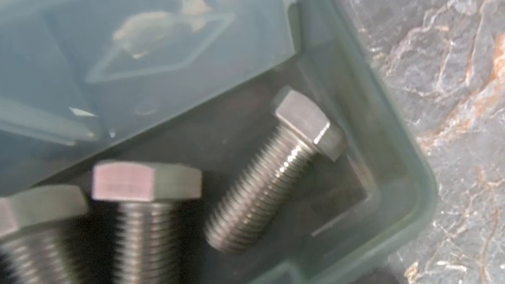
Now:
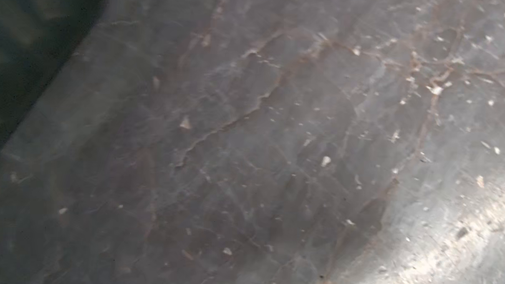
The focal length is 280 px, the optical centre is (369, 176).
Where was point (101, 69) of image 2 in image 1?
out of view
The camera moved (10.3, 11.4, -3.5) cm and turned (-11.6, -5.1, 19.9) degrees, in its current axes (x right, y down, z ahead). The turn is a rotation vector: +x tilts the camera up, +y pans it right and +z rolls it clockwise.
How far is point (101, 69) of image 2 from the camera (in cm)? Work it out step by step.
In image 1: out of view, so can't triangulate
Estimated depth ~ 14.4 cm
